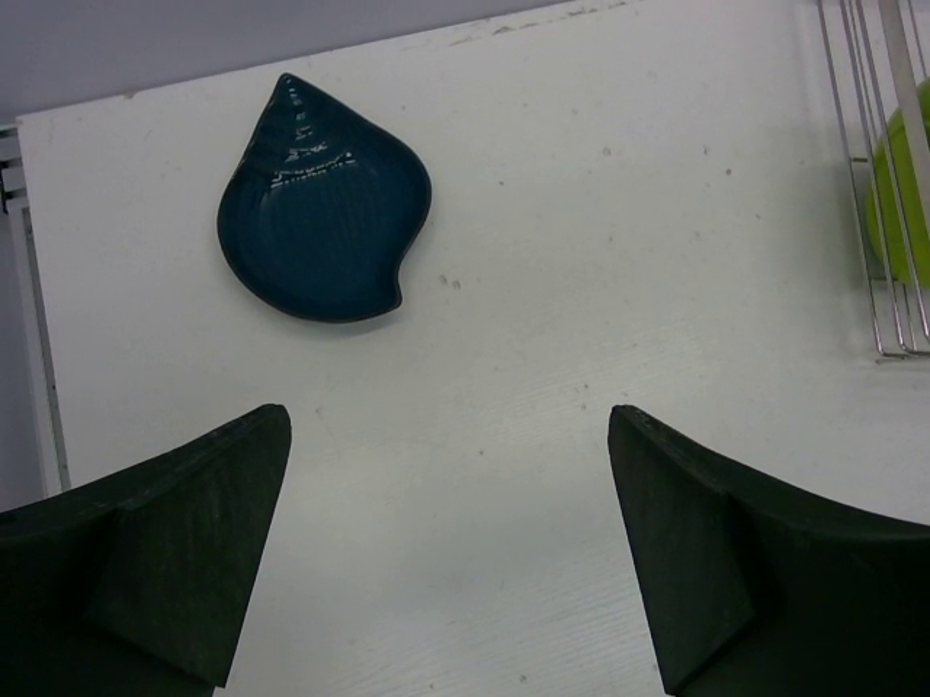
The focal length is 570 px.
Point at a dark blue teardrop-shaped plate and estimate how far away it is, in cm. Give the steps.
Position in the image: (323, 218)
Edge pixels: (281, 311), (371, 123)
Apparent size = √((371 - 281)² + (311 - 123)²) = 208 px
True size ≈ 16.1 cm
Distance from the camera = focal length · true size / apparent size = 570 · 16.1 / 208 = 44.1 cm
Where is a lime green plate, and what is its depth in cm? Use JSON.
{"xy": [904, 204], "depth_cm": 40.9}
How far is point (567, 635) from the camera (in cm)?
38.9
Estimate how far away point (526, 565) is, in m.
0.399
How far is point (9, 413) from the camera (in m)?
0.403
